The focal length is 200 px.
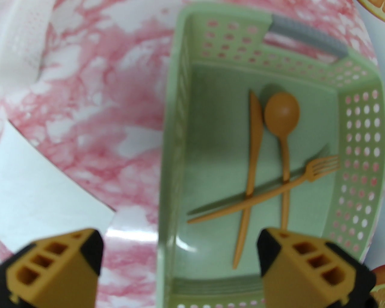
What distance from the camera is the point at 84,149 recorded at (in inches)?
7.49

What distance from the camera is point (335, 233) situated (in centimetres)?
16.5

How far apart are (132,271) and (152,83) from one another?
209 mm

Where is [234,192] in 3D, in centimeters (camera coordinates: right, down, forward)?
(5.3, 4.6, 19.0)

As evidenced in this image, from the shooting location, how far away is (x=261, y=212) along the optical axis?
190mm

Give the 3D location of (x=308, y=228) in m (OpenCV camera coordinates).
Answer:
(0.157, 0.102, 0.190)

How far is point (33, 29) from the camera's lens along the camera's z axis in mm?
183

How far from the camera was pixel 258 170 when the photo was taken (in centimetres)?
18.8

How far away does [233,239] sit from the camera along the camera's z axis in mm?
191

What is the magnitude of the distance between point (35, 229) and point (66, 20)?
0.921 ft

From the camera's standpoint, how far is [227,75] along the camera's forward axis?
0.610 ft

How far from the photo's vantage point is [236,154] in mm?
188

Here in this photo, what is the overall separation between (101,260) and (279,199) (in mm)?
181

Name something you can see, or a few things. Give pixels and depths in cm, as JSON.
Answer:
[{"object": "paper napkin", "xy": [38, 186], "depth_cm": 19.0}, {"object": "grey handle", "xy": [310, 39], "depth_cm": 10.8}, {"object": "green tray", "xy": [168, 150], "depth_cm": 10.7}, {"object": "pink marbled table", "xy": [99, 114], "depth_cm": 19.0}, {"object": "fork", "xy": [264, 195], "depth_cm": 17.9}, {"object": "orange-brown knife", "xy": [255, 135], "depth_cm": 18.2}]

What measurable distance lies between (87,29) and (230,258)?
31.3 cm
